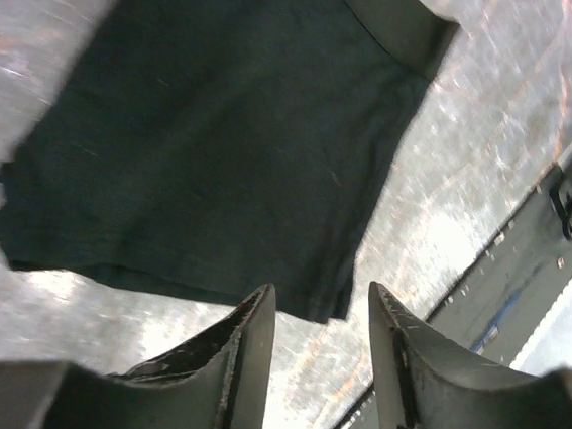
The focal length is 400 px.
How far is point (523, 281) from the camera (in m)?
0.36
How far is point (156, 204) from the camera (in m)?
0.21
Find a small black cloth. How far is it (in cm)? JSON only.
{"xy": [206, 162], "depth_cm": 21.3}
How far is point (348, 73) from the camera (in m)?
0.24
